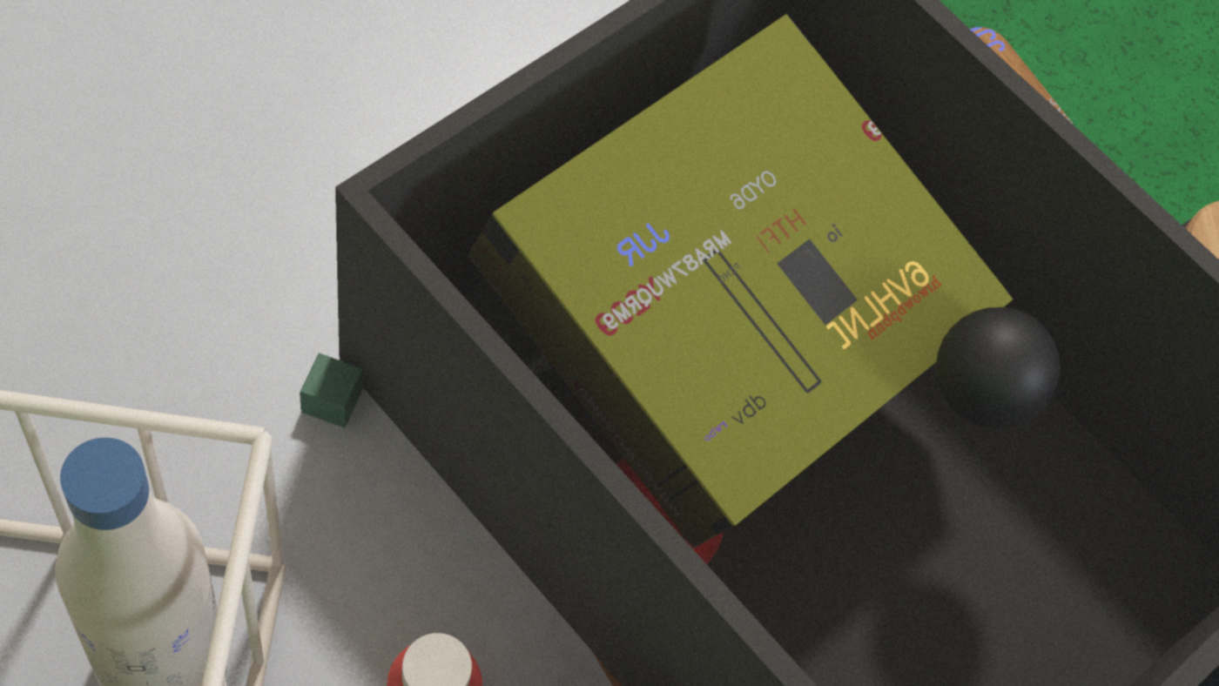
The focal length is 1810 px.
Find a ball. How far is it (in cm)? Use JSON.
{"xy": [998, 367], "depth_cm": 80.9}
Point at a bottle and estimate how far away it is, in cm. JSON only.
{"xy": [132, 573], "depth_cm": 70.7}
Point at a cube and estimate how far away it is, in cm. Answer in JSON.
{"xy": [331, 390], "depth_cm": 91.5}
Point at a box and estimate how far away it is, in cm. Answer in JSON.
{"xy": [735, 278], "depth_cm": 83.7}
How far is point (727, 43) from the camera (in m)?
0.969
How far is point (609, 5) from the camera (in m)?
1.079
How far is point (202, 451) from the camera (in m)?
0.918
